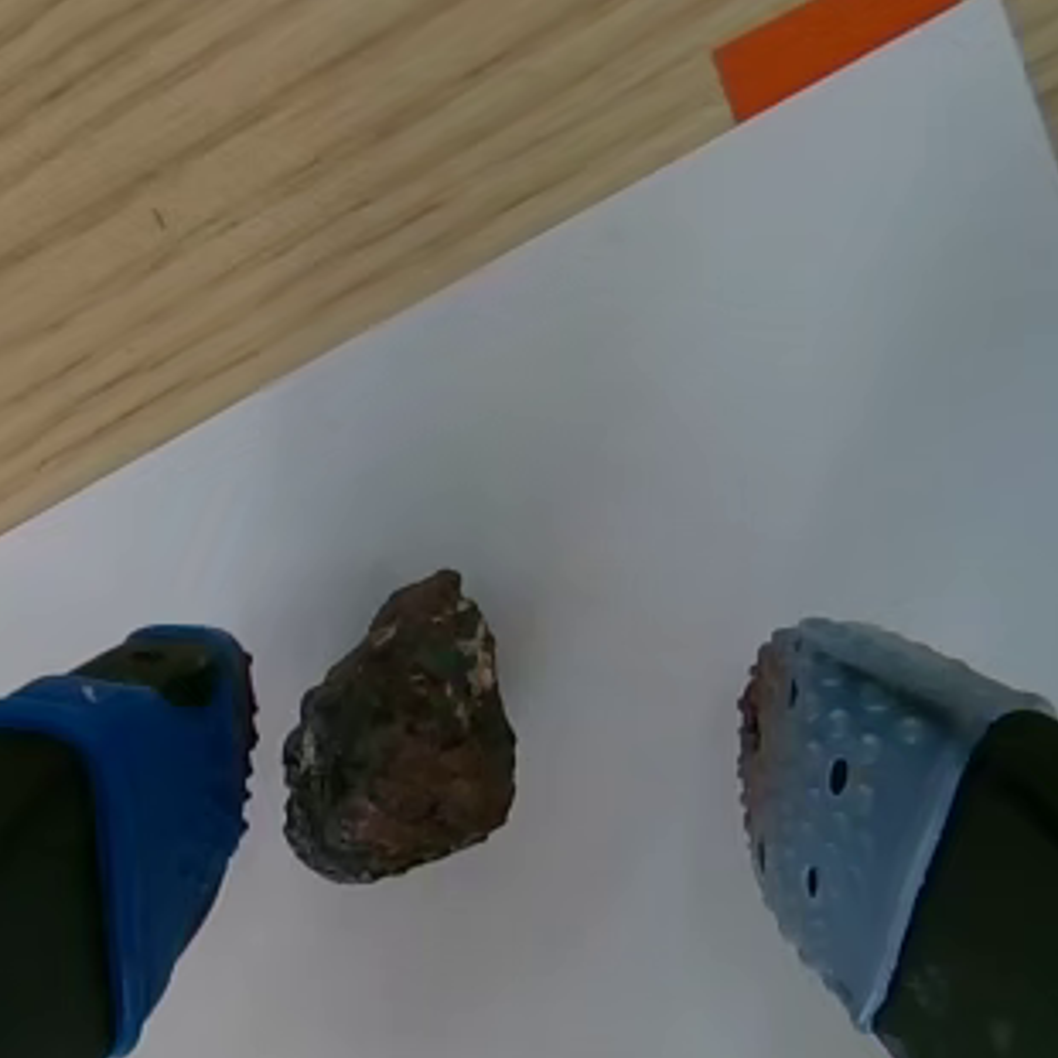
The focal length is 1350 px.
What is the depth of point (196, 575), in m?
0.124
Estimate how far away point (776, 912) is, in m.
0.129
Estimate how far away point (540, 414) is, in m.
0.118
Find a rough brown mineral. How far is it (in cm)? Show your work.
Location: (404, 738)
Opposite edges: (368, 636), (417, 866)
Size in the image = √((417 − 368)² + (866 − 636)²) = 235 px
Real size ≈ 2.0 cm
Distance from the camera = focal length × real size ÷ size in the image = 1350 × 2.0 ÷ 235 = 11.5 cm
